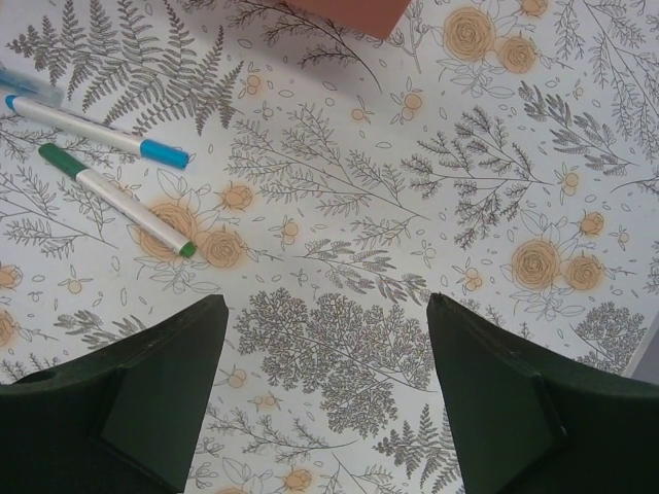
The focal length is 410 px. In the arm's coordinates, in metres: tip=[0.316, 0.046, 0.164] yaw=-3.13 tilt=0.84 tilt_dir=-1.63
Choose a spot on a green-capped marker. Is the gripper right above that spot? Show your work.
Green-capped marker: pixel (88, 177)
Spot straight below the gripper: (312, 270)
Offset right in the image ≈ -0.153 m
Offset up in the image ≈ 0.065 m
Image right, in the arm's axes = (cos(yaw), sin(yaw)) = (cos(-3.13), sin(-3.13)) = (-1.000, -0.012)
Image up, in the arm's axes = (-sin(yaw), cos(yaw)) = (0.012, -1.000)
Move = offset right · image right + offset up · image up = -0.153 · (-1.000, -0.012) + 0.065 · (0.012, -1.000) = (0.154, -0.063) m
Goal = tip + move = (0.316, 0.046) + (0.154, -0.063) = (0.470, -0.017) m
Distance to move = √(0.154² + (-0.063)²) = 0.166 m
Lined up (within 0.02 m)? 0.166 ≥ 0.02, so no
